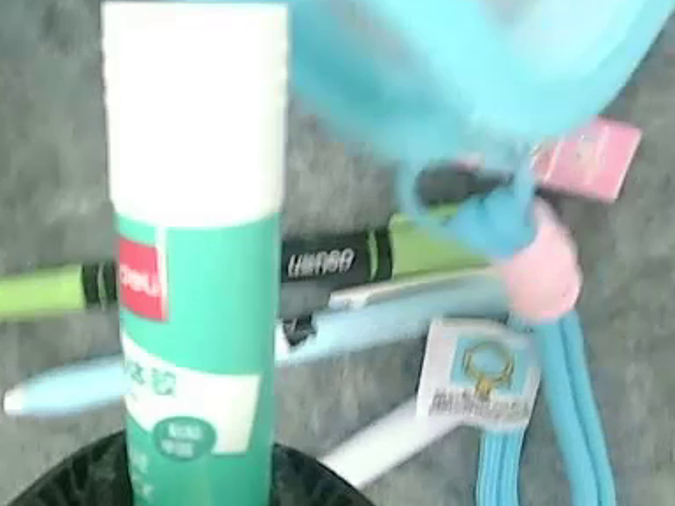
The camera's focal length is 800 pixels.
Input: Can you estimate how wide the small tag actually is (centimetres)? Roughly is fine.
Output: roughly 3 centimetres
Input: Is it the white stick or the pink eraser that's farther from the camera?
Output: the white stick
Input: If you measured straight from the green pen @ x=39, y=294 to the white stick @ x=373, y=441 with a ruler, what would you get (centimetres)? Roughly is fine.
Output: roughly 10 centimetres
